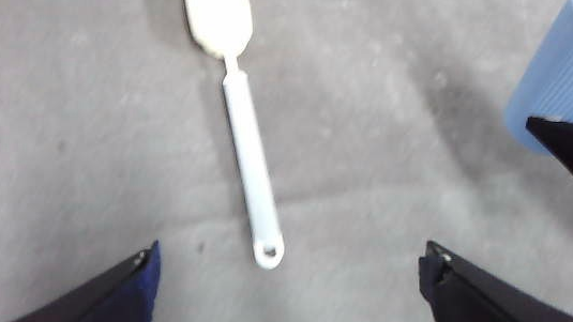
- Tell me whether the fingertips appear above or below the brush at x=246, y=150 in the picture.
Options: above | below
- below
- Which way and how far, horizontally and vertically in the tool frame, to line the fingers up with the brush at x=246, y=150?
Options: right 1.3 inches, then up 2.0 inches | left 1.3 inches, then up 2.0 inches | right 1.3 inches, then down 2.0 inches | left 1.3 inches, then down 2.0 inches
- left 1.3 inches, then down 2.0 inches
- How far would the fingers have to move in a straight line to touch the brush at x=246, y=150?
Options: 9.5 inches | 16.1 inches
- 9.5 inches
